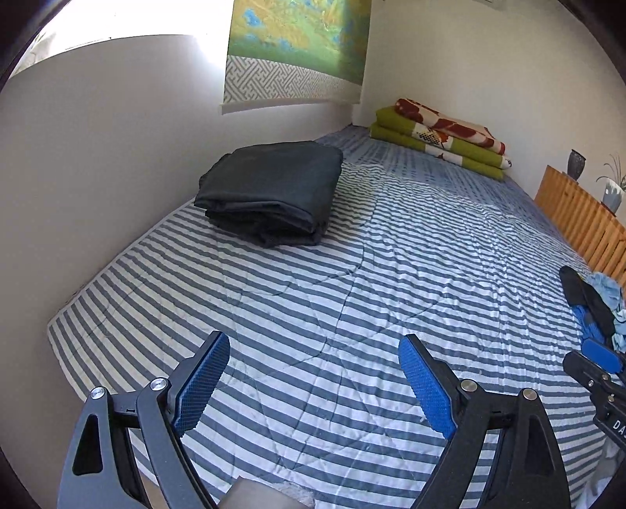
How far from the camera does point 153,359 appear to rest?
257 millimetres

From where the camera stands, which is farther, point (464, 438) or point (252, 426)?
point (252, 426)

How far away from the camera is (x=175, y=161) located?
472 mm

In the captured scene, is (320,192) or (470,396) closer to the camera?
(470,396)

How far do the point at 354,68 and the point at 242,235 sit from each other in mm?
1667

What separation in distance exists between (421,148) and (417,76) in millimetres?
813

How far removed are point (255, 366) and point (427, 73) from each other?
2255 mm

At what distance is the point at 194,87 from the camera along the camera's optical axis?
1.389 feet

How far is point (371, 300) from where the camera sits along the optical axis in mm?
364

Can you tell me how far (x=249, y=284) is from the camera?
37.2 cm

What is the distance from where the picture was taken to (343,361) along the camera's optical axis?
28.2 cm

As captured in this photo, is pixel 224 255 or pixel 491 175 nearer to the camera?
pixel 224 255

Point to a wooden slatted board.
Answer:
(578, 219)

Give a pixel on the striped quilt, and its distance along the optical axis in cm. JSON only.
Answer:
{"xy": [391, 255], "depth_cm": 45.1}

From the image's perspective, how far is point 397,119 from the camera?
1.321m

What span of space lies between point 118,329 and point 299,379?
283 millimetres

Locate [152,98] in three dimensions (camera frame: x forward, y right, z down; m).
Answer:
(0.338, -0.335, -0.352)

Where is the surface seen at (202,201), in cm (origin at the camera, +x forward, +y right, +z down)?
(43.3, -21.5, -12.7)

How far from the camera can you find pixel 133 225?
416mm
